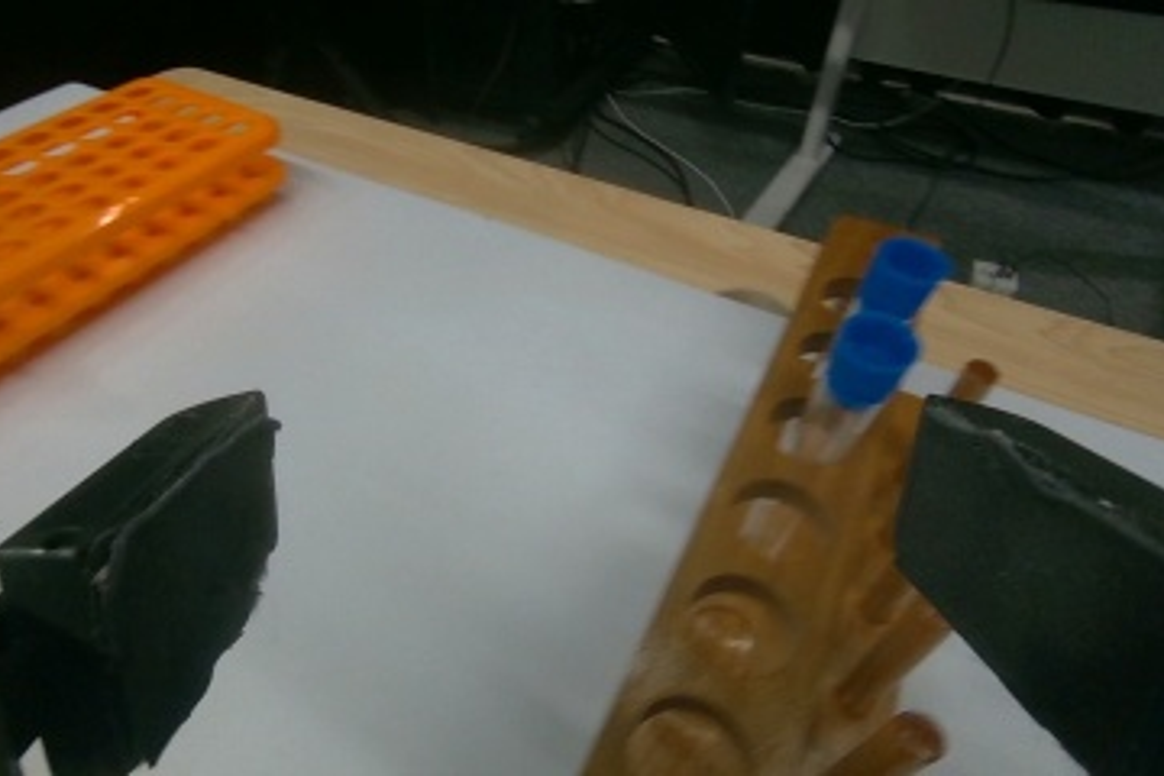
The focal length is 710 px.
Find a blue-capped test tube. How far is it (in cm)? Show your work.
Location: (874, 354)
Edge pixels: (824, 375), (881, 404)
Size in pixels = √((881 - 824)² + (404 - 375)²) = 64 px
Actual size ≈ 1.3 cm
Distance from the camera = focal length × actual size / size in pixels = 710 × 1.3 / 64 = 14.4 cm
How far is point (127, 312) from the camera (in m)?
0.357
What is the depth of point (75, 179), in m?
0.358
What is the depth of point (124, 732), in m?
0.061
